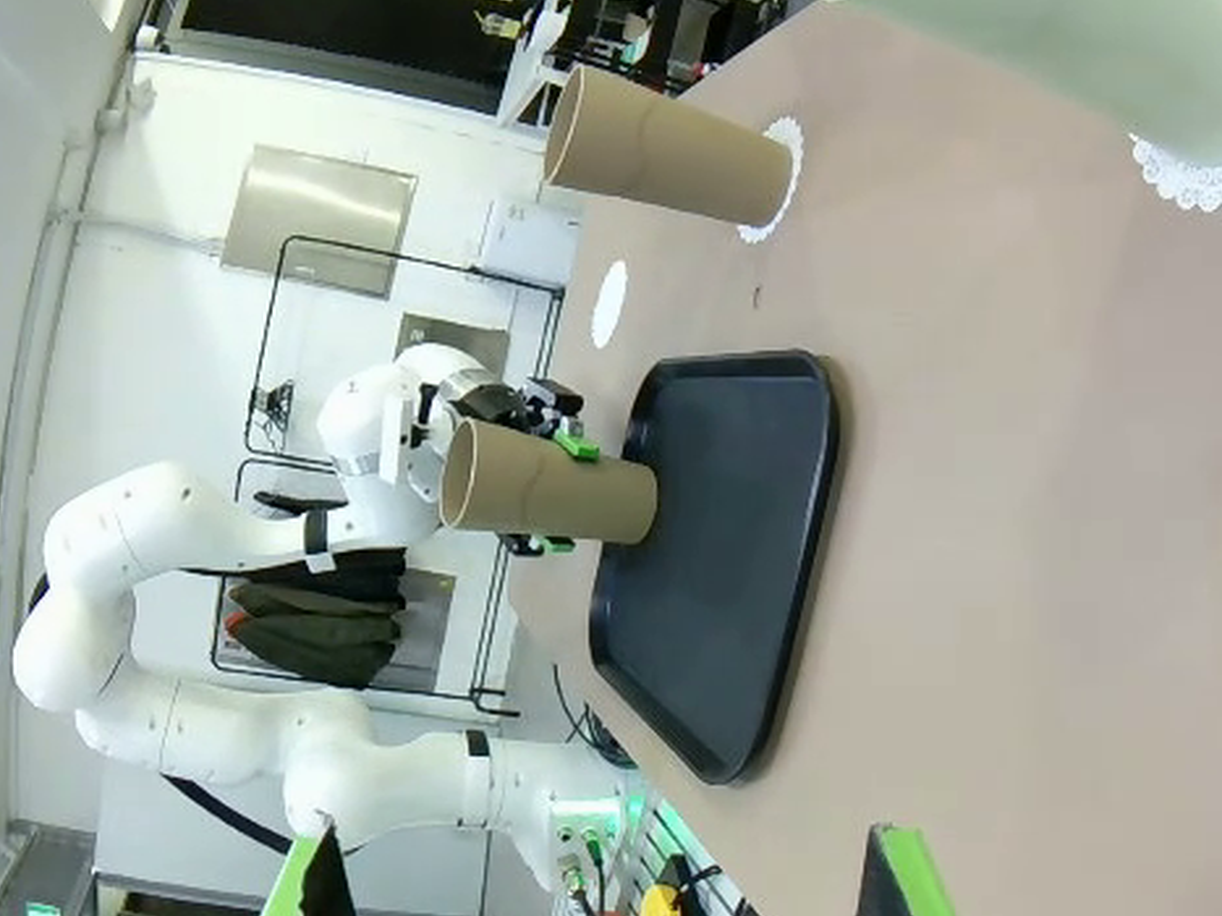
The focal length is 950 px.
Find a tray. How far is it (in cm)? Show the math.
Location: (697, 605)
Edges: (667, 745), (751, 354)
Size in pixels = sqrt((751 - 667)^2 + (745 - 354)^2) = 400 px
Actual size: about 26.6 cm
Distance from the camera = focal length * actual size / size in pixels = 950 * 26.6 / 400 = 63.2 cm
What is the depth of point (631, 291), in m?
0.905
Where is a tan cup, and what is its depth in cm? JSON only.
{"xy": [634, 142], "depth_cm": 58.2}
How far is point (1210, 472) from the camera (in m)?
0.265
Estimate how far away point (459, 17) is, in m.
3.953
